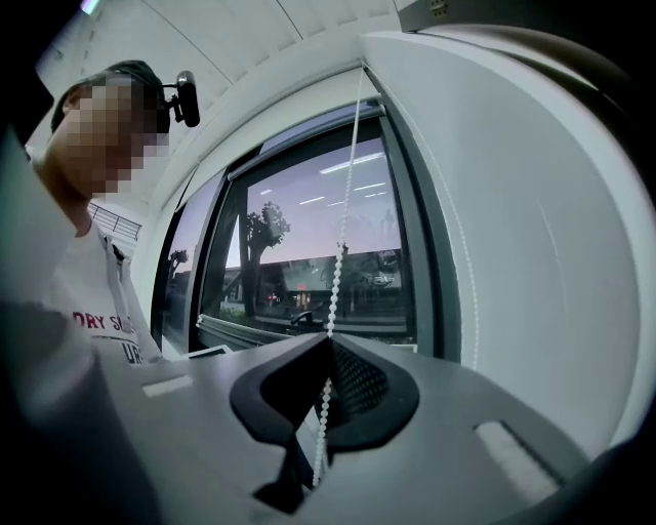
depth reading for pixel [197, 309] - 532mm
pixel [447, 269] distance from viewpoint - 229mm
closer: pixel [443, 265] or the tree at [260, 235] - pixel [443, 265]
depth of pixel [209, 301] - 556mm
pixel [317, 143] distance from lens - 520mm
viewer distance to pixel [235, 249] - 588mm
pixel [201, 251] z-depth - 573mm
